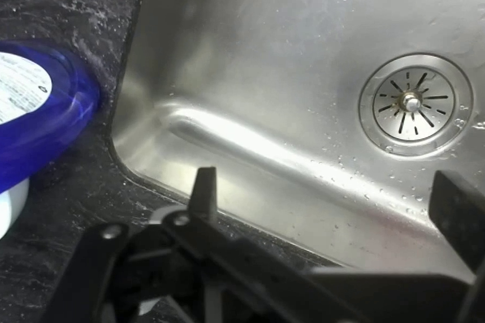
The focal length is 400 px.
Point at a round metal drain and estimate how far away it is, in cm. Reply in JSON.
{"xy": [415, 106], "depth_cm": 41.7}
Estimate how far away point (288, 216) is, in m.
0.385
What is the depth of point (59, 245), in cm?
38.7
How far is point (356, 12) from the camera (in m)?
0.389
